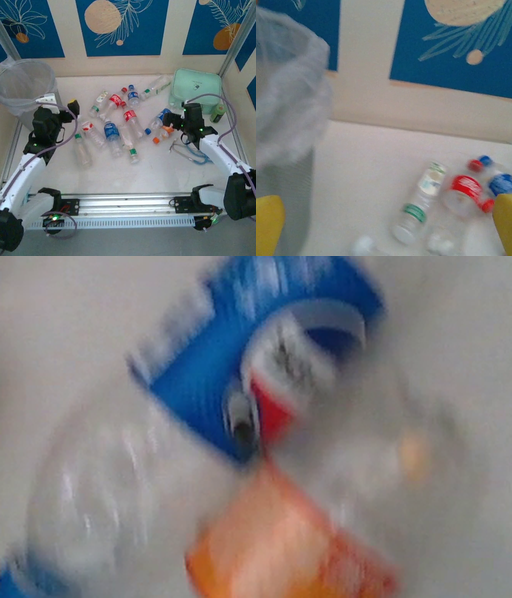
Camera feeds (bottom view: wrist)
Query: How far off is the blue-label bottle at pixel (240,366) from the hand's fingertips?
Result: The gap is 0.10 m.
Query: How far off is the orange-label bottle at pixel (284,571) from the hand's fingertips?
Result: The gap is 0.08 m.
